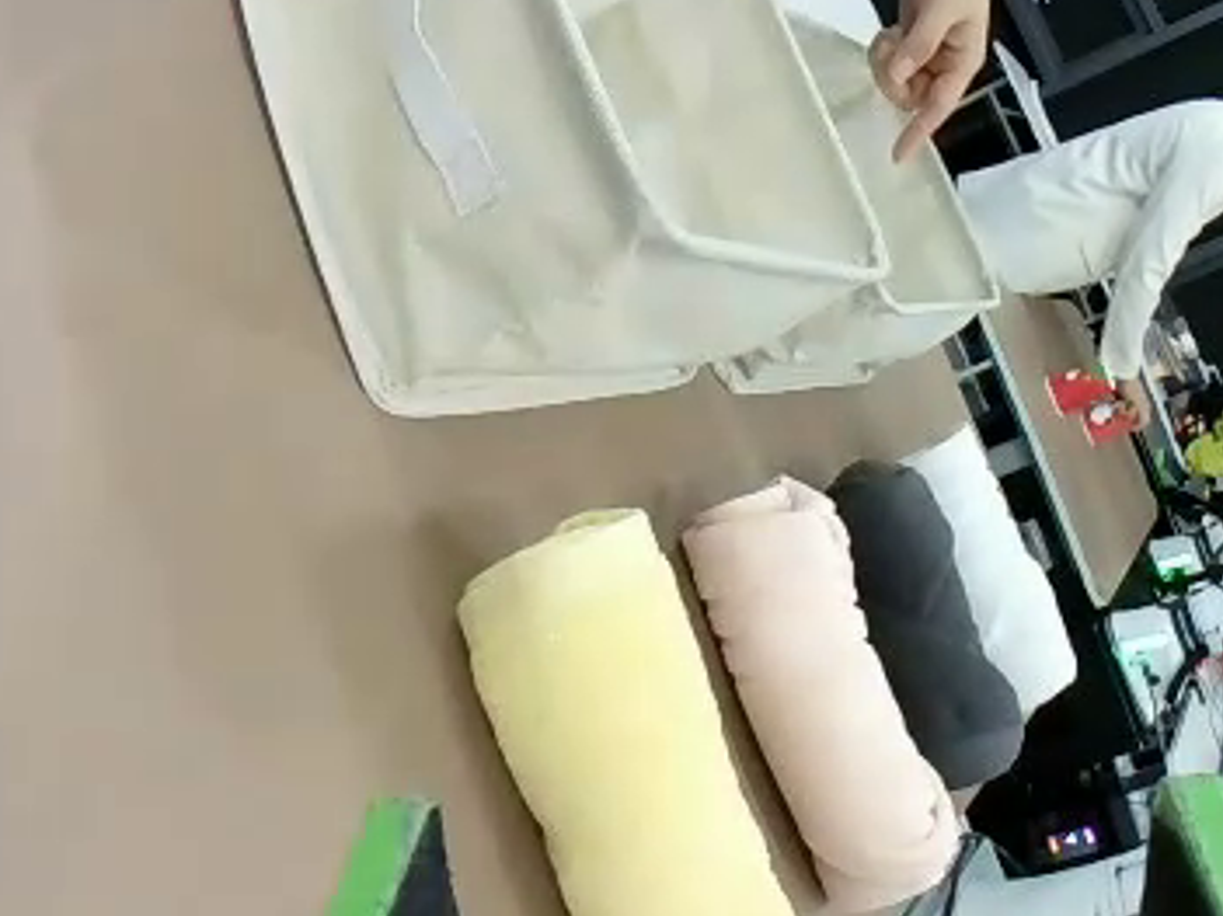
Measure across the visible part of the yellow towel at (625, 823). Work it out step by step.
Real span ≈ 7.4 cm
Edge pixels: (549, 851), (742, 780)
Apparent span = √((742 − 549)² + (851 − 780)²) = 206 px
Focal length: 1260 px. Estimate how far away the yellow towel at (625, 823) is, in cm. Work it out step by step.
Depth = focal length × real span / apparent span = 1260 × 7.4 / 206 = 45.3 cm
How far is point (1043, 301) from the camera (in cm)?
281.7
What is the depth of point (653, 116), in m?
0.69
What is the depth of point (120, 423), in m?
0.34
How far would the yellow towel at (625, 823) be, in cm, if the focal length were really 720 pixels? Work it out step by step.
Depth = focal length × real span / apparent span = 720 × 7.4 / 206 = 25.9 cm
